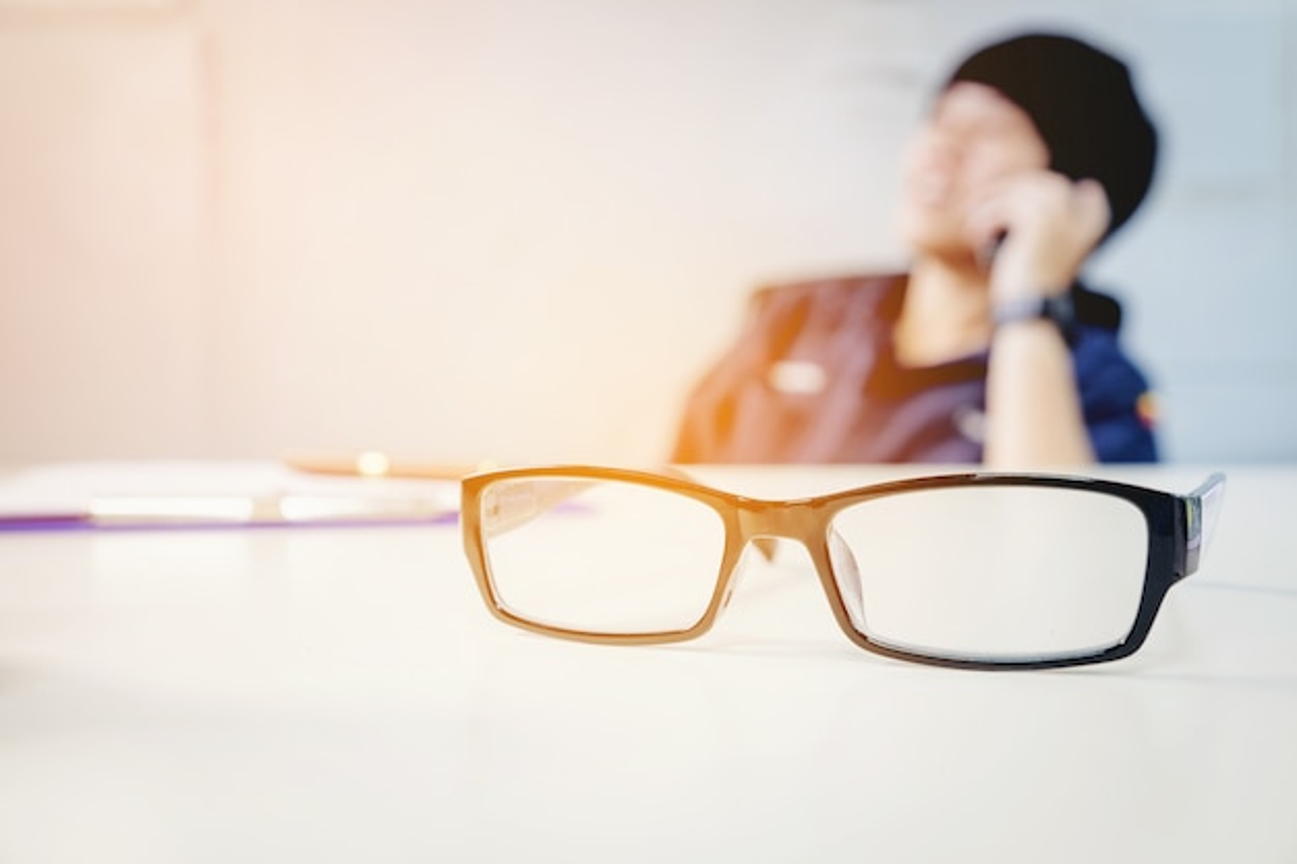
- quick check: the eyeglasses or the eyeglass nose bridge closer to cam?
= eyeglass nose bridge
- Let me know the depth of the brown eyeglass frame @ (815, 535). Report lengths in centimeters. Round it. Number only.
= 31
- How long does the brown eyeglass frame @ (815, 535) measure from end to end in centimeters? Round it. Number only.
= 14
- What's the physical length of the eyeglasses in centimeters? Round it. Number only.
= 15
